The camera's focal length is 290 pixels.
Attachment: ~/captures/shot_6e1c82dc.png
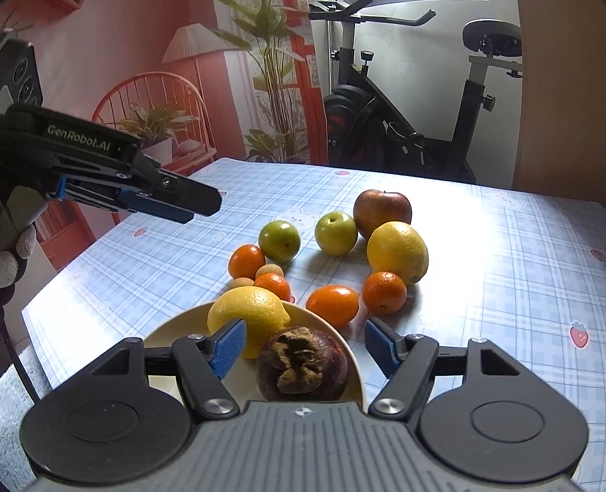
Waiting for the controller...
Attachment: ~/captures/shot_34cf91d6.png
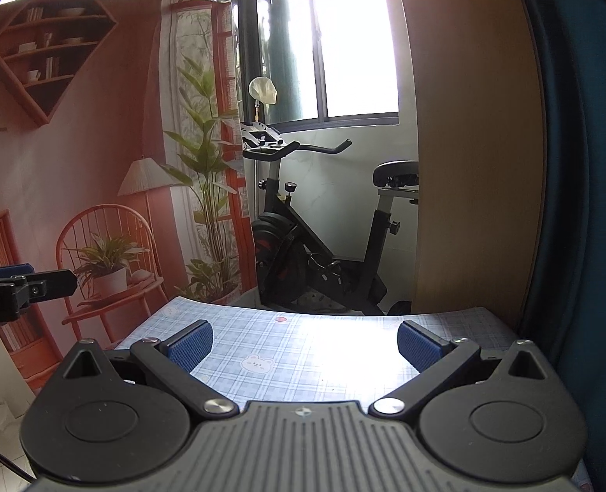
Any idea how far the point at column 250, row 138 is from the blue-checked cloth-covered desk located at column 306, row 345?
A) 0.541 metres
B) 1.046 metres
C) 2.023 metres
B)
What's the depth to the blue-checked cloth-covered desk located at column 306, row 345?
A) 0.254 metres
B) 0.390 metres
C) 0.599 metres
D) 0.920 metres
C)
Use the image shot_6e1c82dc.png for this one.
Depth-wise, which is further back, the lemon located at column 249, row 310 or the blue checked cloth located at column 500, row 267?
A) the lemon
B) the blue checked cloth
B)
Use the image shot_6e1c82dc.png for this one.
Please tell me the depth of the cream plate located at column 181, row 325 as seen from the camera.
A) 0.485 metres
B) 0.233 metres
B)
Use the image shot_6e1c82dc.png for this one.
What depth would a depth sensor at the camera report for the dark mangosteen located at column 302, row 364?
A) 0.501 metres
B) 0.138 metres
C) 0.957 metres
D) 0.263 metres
B)
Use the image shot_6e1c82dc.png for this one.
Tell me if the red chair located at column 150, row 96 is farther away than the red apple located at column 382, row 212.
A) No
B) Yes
B)
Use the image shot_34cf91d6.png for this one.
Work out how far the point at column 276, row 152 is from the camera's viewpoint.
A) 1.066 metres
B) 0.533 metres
A)
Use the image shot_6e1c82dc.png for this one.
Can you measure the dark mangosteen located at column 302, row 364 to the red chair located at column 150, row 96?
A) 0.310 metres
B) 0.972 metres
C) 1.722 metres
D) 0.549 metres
B)
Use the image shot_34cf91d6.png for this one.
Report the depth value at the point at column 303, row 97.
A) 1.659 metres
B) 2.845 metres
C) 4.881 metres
A)
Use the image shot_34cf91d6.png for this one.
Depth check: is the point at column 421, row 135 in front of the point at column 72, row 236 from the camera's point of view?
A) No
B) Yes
B)
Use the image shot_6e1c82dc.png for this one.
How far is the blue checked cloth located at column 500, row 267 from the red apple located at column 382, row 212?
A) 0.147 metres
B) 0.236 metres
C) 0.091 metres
A)
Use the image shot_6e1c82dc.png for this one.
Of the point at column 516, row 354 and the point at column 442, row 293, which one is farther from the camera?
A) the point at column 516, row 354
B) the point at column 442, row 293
B)
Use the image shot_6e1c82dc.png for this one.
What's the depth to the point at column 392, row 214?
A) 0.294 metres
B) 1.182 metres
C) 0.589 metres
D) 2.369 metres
A)
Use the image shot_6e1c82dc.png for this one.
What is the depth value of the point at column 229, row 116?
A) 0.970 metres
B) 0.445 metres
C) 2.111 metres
A)
